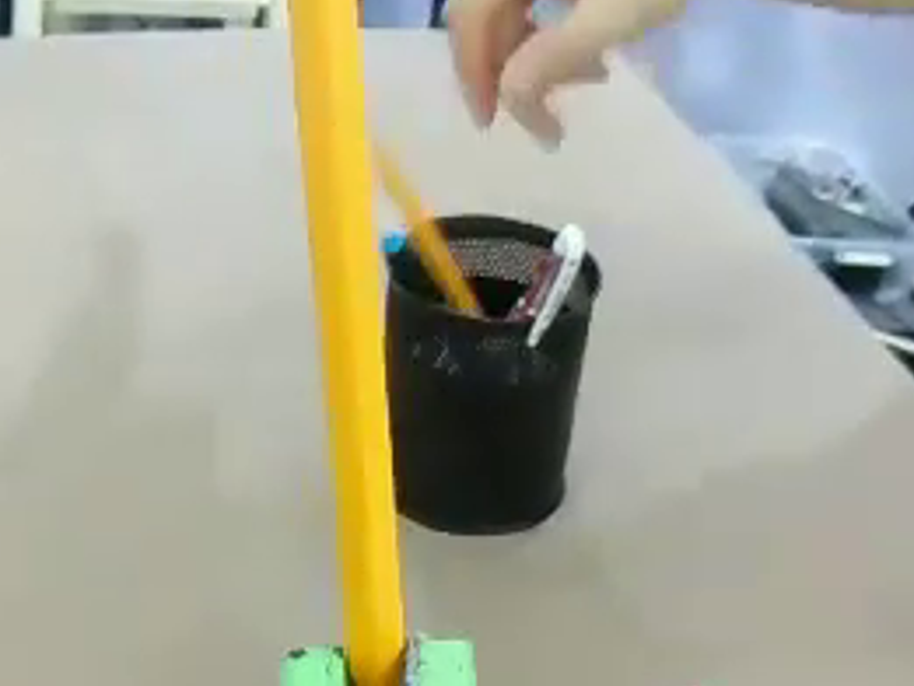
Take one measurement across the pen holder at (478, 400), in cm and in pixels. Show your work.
Actual size: about 12.5 cm
Edge pixels: (479, 535), (498, 217)
Size in pixels = sqrt((498 - 479)^2 + (535 - 217)^2) = 319 px
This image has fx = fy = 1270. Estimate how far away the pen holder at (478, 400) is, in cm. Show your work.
Depth = focal length * actual size / size in pixels = 1270 * 12.5 / 319 = 49.8 cm
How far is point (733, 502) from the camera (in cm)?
51.5
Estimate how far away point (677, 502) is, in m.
0.513
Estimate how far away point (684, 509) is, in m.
0.510
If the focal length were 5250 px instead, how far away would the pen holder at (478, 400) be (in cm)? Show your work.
Depth = focal length * actual size / size in pixels = 5250 * 12.5 / 319 = 205.7 cm
